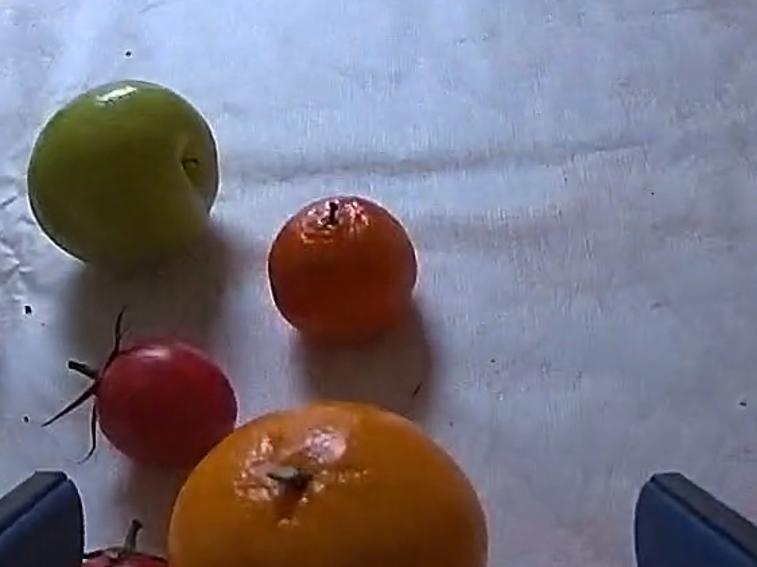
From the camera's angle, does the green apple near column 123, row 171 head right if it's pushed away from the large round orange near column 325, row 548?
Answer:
no
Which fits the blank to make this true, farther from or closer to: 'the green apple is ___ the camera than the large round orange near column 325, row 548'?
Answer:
farther from
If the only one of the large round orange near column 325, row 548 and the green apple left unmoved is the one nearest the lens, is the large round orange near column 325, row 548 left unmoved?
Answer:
yes
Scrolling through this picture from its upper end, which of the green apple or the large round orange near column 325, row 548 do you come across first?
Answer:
the green apple
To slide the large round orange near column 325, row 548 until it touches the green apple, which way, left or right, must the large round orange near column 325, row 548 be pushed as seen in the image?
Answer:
left
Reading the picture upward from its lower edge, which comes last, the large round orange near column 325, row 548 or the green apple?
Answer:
the green apple
